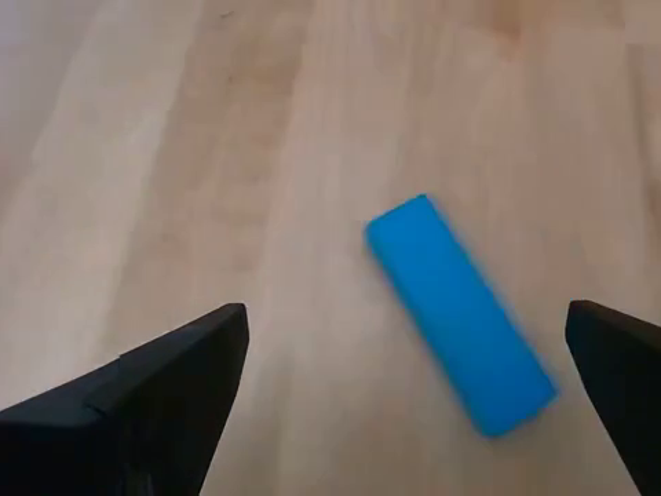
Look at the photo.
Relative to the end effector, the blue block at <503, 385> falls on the right.
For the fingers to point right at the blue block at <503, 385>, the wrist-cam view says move down.
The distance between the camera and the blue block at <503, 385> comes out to one hundred thirty-two millimetres.
